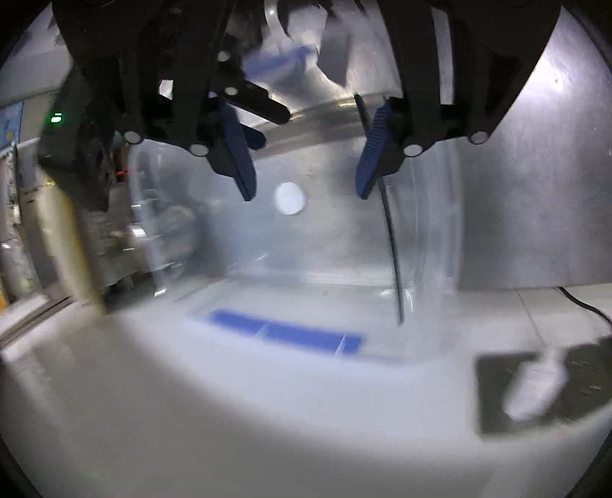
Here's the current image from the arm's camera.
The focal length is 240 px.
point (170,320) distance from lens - 35.6 centimetres
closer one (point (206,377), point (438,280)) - Point (206,377)
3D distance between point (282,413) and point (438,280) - 25.3 centimetres
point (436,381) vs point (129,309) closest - Point (436,381)
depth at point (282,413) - 16.9 centimetres
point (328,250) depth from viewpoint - 34.5 centimetres
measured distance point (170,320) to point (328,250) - 30.5 centimetres
